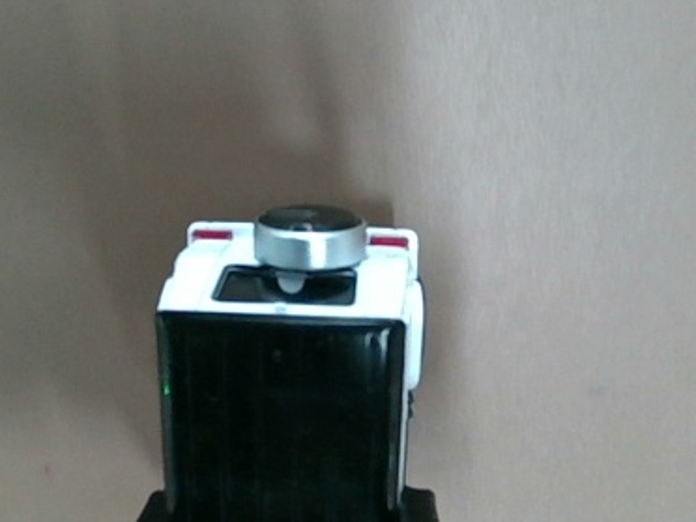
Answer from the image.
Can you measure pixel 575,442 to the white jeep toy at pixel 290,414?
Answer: 0.088 meters
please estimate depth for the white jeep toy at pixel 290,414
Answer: 0.124 meters
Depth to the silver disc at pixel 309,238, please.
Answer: 0.127 meters
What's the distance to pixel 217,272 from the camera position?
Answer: 0.130 meters
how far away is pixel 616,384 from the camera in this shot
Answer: 0.175 meters
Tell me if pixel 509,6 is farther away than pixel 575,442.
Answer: no
